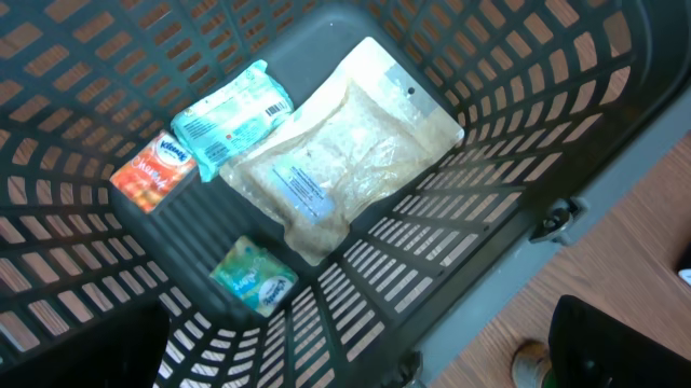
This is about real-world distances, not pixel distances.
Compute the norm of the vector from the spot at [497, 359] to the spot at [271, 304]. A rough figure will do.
~29 cm

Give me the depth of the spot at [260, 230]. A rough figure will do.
~38 cm

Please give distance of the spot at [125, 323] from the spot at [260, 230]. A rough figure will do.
~31 cm

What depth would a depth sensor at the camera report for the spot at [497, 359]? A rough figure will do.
~44 cm

